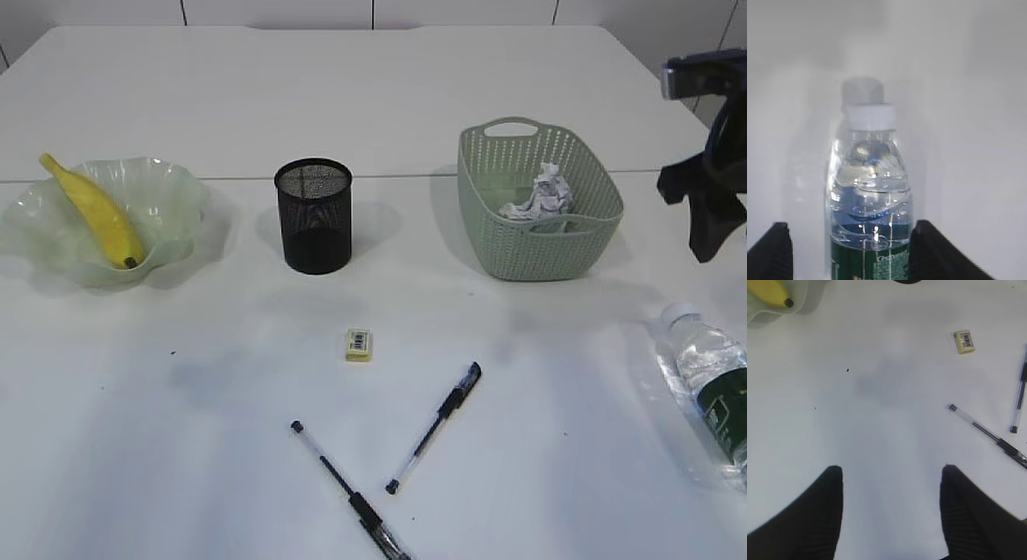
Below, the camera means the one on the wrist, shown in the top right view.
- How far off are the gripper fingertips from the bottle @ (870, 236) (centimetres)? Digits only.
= 11.6
